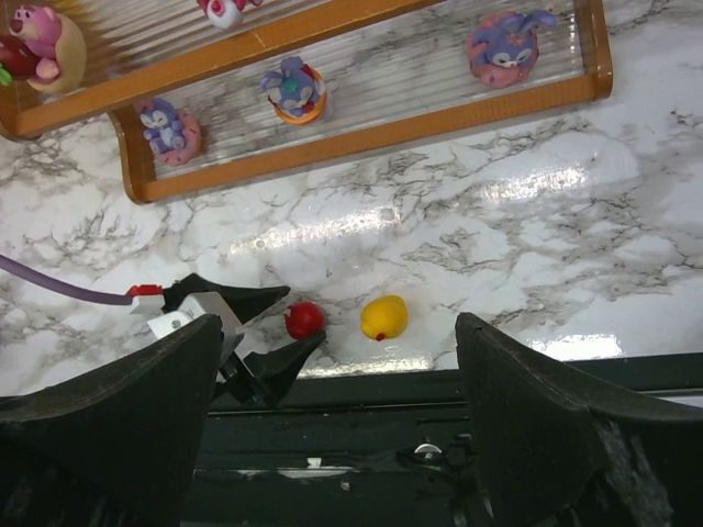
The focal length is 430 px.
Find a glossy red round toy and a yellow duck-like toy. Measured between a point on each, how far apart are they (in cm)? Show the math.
Glossy red round toy: pixel (305, 318), depth ~ 41.2 cm
Yellow duck-like toy: pixel (385, 317), depth ~ 38.2 cm
Offset in the image plane ~ 7.3 cm
Depth offset = 41.2 - 38.2 = 3.0 cm
Distance = sqrt(offset in the image plane**2 + depth offset**2) = sqrt(7.3**2 + 3.0**2) = 7.9 cm
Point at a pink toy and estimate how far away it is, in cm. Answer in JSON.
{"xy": [503, 52], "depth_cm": 32.8}
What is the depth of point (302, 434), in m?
0.469
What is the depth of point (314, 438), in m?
0.465
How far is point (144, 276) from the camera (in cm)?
52.9
